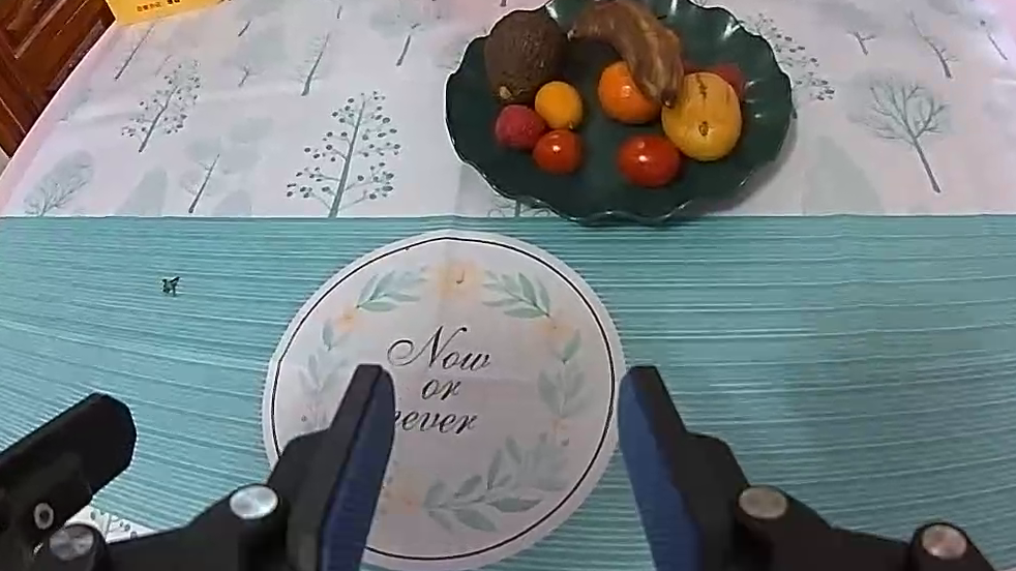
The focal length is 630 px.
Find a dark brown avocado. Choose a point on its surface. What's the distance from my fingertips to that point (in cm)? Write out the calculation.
Where the fingertips would meet: at (510, 390), depth: about 12.9 cm
Dark brown avocado: at (520, 53), depth: about 42.3 cm
Forward = object depth - fingertip depth = 42.3 - 12.9 = 29.4 cm
Right of the fingertips: about 0.9 cm
Down from the fingertips: about -14.8 cm
Distance = sqrt(forward^2 + right^2 + down^2) = sqrt(29.4^2 + 0.9^2 + (-14.8)^2) = 32.9 cm
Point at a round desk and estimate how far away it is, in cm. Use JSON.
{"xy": [967, 83], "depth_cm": 41.4}
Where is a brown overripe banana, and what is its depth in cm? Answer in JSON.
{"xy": [632, 41], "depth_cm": 37.9}
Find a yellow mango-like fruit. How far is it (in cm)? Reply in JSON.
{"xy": [701, 117], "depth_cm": 36.8}
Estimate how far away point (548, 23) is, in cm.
43.2
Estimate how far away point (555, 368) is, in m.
0.330
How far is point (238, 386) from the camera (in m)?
0.348
